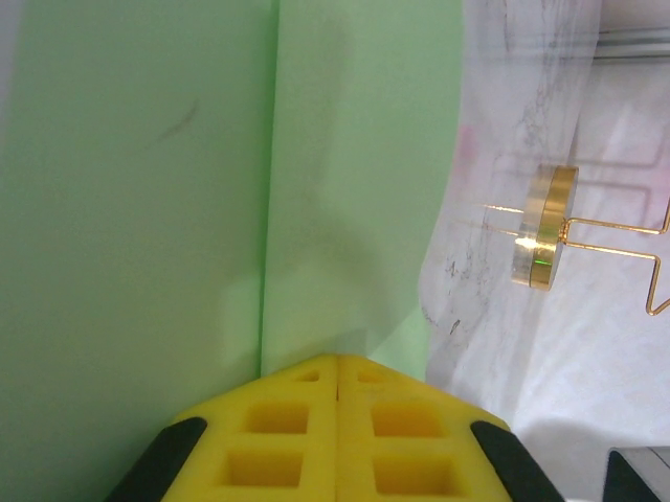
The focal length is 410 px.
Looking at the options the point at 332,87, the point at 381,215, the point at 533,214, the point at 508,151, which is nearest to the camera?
the point at 332,87

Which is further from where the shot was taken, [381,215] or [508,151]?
[508,151]

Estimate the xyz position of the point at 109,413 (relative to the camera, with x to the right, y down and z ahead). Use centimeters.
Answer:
(-3.1, 2.2, 5.5)

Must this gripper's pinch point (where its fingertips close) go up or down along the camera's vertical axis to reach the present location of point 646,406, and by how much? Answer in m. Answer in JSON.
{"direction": "down", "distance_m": 0.176}

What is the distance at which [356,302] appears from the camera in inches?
3.67

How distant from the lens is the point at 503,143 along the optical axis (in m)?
0.22

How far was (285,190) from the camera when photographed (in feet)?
0.24

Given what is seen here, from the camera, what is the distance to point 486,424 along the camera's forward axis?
0.202ft

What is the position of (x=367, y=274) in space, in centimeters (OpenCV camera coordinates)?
(0.8, 0.6, 9.4)

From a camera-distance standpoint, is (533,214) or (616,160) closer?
(533,214)

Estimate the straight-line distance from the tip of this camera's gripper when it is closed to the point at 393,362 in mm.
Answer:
25

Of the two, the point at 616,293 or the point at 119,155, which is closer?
the point at 119,155

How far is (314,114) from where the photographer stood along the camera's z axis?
7.2 centimetres

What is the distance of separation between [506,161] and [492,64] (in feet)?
0.25

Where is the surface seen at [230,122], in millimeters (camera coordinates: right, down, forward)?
(-16, -19, 62)

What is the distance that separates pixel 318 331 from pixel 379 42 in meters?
0.06

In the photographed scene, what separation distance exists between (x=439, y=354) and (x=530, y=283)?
0.33 m

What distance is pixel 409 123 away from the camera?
9.4 centimetres

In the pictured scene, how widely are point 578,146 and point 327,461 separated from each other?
0.69 meters

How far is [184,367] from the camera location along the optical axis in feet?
0.21

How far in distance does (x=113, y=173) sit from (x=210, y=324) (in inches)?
1.15

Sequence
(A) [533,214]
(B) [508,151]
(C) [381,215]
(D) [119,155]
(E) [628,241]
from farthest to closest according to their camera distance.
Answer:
(E) [628,241], (A) [533,214], (B) [508,151], (C) [381,215], (D) [119,155]

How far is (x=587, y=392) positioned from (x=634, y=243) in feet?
0.71

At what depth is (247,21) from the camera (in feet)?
0.20

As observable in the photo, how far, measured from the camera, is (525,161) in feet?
0.93

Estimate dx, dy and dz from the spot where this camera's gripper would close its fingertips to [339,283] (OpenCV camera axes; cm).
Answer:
(0.0, -2.2, -0.8)

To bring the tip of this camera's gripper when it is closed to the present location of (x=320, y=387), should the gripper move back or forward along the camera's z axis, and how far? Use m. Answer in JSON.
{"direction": "back", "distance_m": 0.022}
